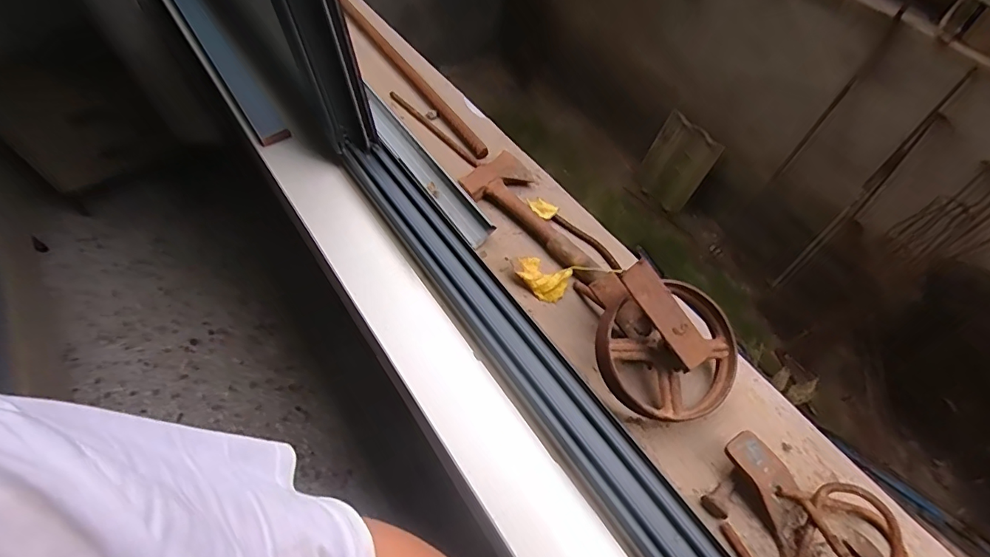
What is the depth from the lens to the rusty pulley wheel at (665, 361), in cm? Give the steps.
Opposite edges: (594, 352), (737, 352)
True size across the line of sight ≈ 18.1 cm
Size in the image = 737 - 594 = 143 px
Focal length ≈ 490 px
Distance from the camera = focal length × true size / size in the image = 490 × 18.1 / 143 = 62.0 cm
